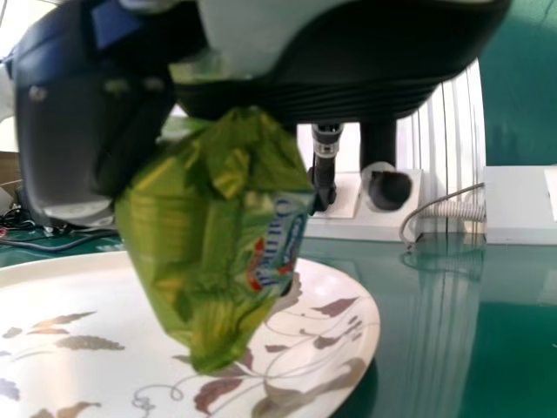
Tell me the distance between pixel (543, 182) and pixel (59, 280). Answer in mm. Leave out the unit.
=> 585
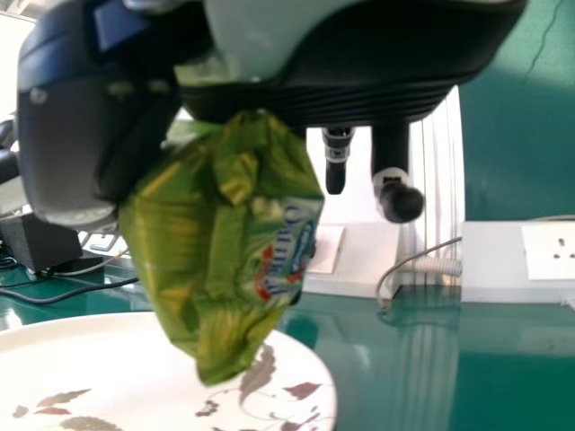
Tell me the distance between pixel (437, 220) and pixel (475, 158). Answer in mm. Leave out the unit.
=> 120
